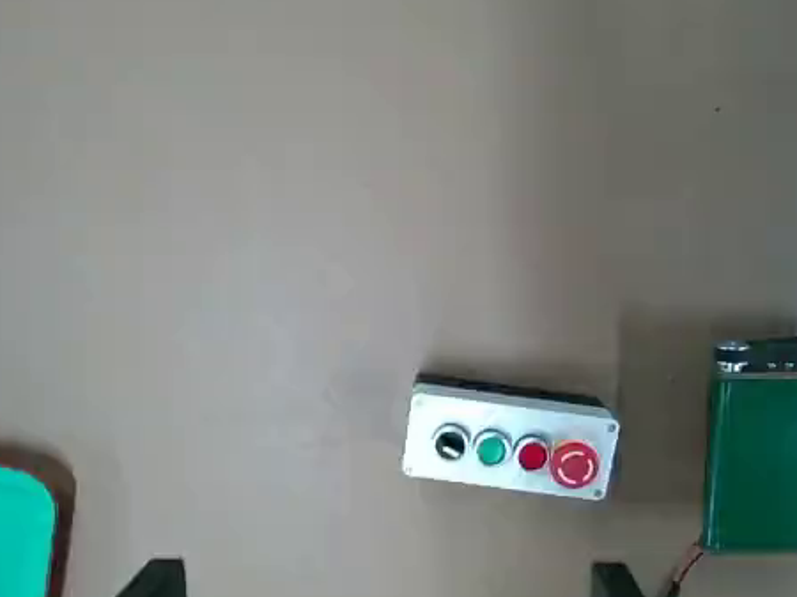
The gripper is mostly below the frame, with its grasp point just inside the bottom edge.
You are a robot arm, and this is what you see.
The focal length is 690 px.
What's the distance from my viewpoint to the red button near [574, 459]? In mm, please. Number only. 541
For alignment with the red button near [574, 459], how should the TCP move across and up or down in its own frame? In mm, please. 116 to the right, 84 down
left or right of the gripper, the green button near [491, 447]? right
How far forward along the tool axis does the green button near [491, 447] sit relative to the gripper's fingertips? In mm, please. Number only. 389
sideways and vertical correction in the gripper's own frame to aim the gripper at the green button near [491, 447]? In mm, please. 51 to the right, 77 down
